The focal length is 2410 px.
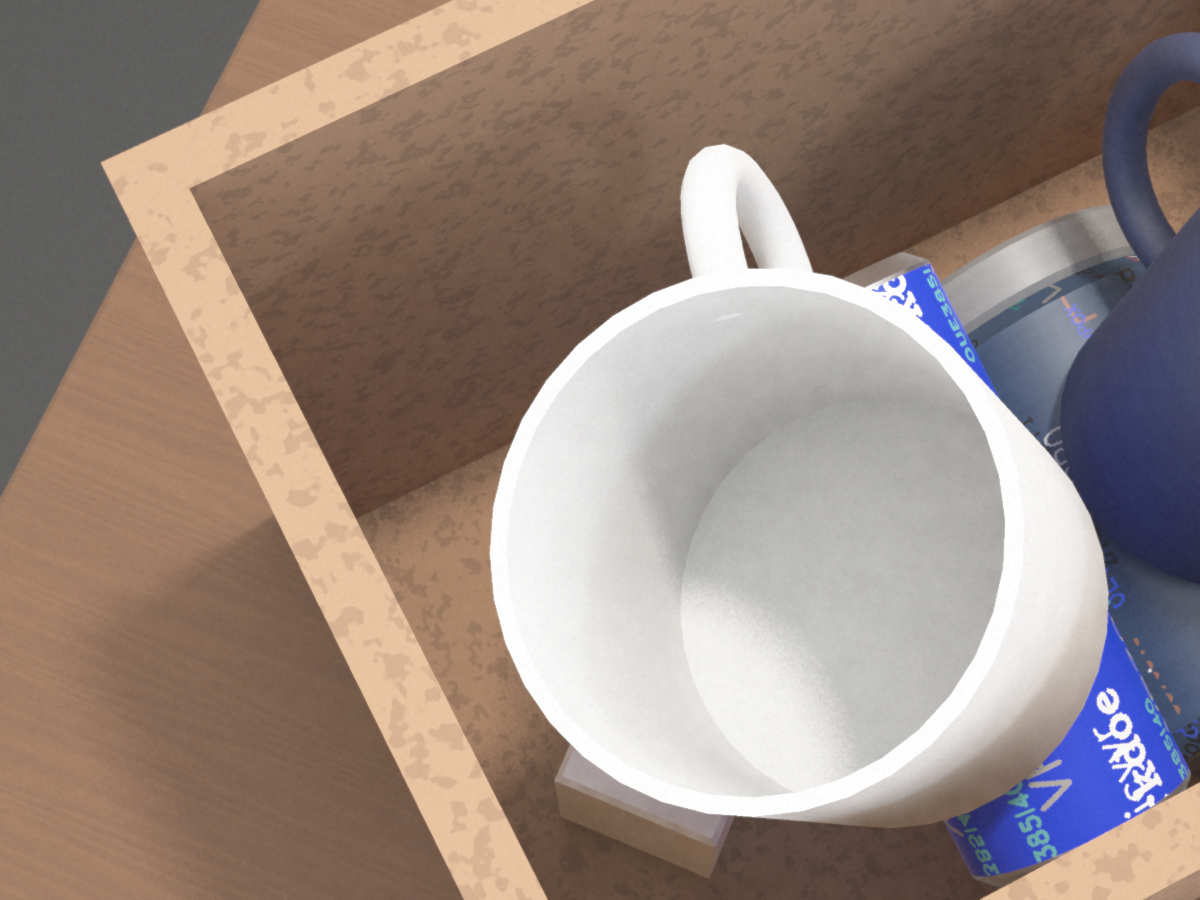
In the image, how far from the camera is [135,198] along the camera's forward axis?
435 millimetres

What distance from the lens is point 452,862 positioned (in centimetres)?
39.6

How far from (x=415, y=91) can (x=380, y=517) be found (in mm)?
216

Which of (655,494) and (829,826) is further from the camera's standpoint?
(829,826)

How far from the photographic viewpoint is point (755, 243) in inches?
18.83

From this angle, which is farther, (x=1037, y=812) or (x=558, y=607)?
(x=1037, y=812)

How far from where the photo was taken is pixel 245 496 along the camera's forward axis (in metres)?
0.647

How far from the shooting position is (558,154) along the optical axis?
499mm

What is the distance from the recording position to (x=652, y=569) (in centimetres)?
49.0

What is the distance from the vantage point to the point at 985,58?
56.6 centimetres

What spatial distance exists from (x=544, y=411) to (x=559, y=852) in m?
0.225

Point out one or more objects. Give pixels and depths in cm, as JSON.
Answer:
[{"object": "mug", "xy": [791, 545], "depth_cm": 50.3}]

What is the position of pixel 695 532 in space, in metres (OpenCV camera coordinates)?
(0.020, 0.017, 0.511)

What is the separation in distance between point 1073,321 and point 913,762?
0.657 ft

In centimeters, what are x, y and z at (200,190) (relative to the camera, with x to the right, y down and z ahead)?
(-7.3, -4.7, 43.8)

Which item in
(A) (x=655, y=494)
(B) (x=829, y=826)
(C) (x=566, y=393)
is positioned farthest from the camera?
(B) (x=829, y=826)

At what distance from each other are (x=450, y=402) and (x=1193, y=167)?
0.738 feet

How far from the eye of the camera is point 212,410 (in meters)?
0.655
